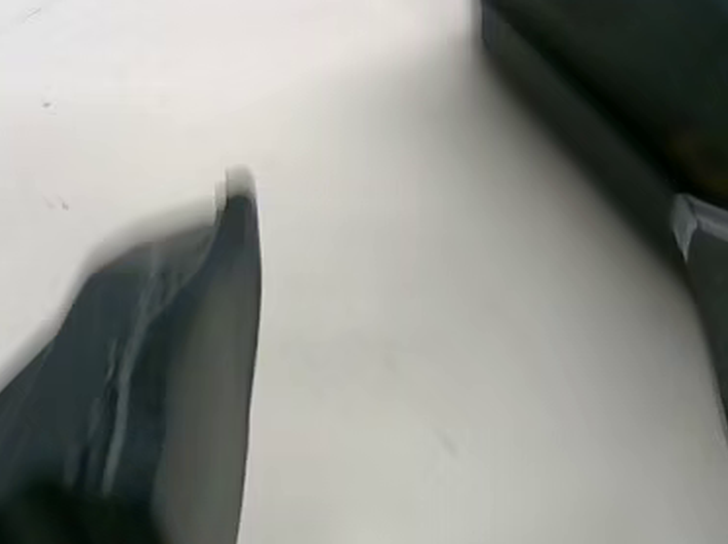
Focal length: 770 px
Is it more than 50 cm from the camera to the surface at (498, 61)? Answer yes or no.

No.

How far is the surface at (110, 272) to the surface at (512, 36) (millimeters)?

Just about 158 mm.

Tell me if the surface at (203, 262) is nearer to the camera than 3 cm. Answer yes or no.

No.

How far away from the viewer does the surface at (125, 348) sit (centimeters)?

The camera is 6.2 cm from the surface at (125, 348).

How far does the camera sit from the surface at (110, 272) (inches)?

I'd estimate 2.7 in.

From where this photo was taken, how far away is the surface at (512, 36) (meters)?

Maybe 0.201 m.

